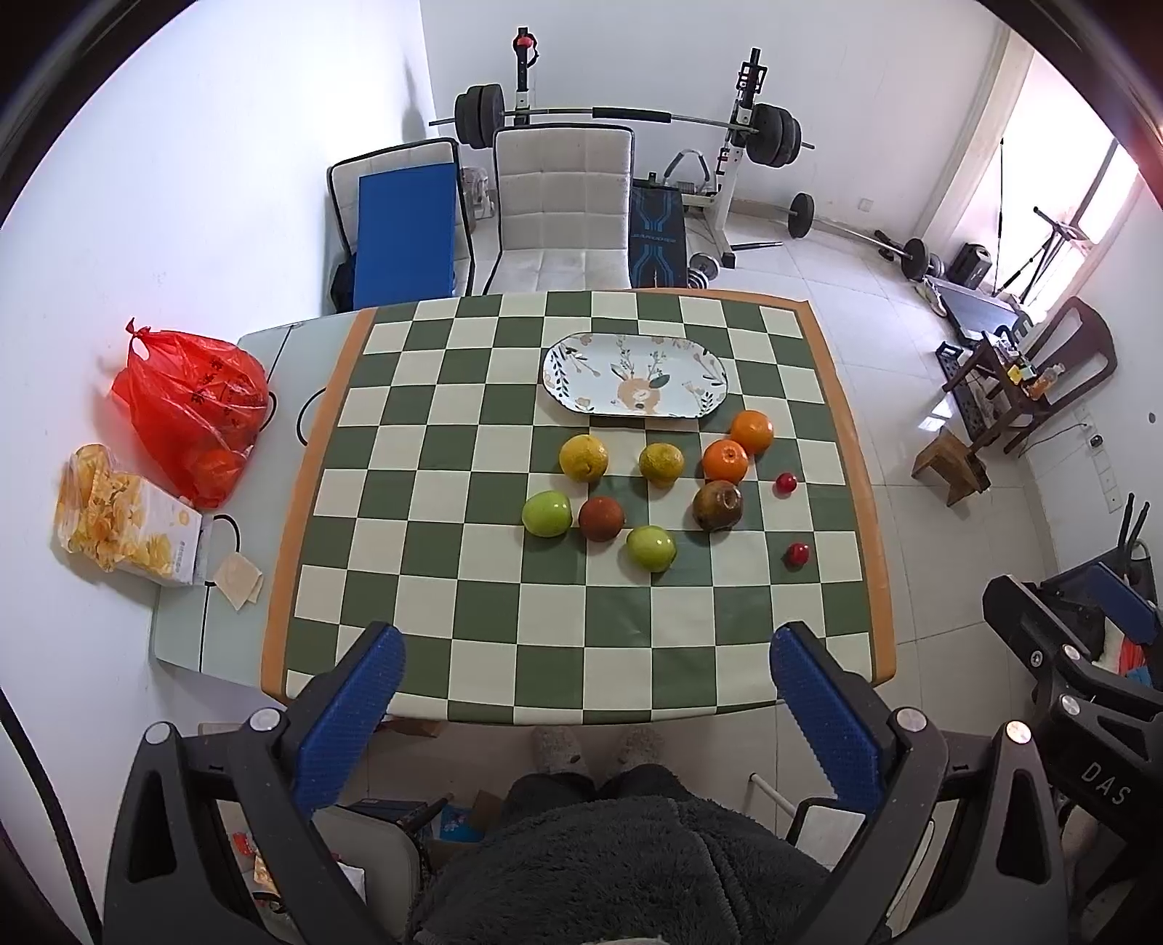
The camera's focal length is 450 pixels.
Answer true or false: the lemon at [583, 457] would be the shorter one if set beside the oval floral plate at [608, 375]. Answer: true
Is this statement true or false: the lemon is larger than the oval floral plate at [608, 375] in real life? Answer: false
